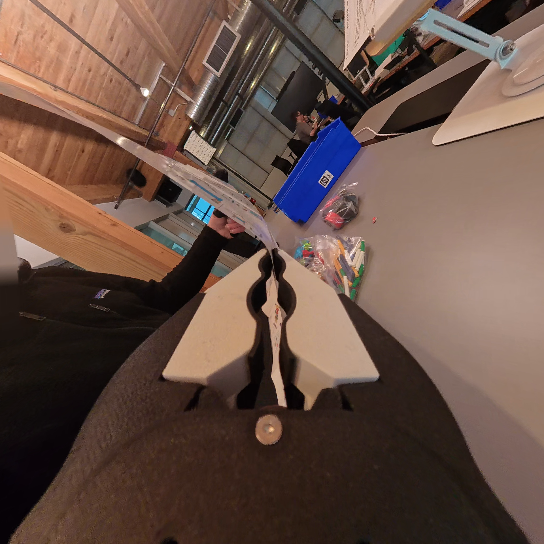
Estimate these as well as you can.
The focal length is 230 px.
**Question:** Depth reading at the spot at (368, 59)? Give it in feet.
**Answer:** 8.7 feet.

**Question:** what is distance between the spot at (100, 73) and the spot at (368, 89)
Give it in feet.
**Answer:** 10.7 feet.

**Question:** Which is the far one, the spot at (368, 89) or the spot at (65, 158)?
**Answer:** The spot at (65, 158).

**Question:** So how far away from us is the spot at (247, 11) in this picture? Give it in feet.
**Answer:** 12.2 feet.

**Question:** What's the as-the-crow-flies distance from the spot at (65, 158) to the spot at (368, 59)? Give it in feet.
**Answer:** 13.4 feet.

